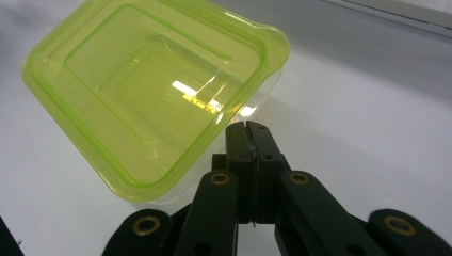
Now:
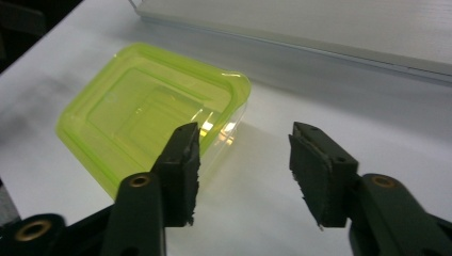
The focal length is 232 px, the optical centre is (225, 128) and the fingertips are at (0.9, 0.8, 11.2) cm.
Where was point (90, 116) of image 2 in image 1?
[68, 62]
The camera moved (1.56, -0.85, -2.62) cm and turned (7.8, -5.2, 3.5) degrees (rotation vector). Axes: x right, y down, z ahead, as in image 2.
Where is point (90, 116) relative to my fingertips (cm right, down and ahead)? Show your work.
Same point in image 1: (68, 62)
Lens distortion: too large to triangulate
Estimated depth ≈ 21.1 cm
Right of the camera = (x − centre x) × depth ÷ focal length = (90 − 225) × 21.1 ÷ 232 = -12.3 cm
Down from the camera = (y − centre y) × depth ÷ focal length = (116 − 128) × 21.1 ÷ 232 = -1.1 cm
Offset = (right, down, depth) − fingertips = (-12.3, -1.1, 21.1) − (0.9, 0.8, 11.2) = (-13.2, -1.9, 9.9) cm
Would closing now pinch that exact spot? no
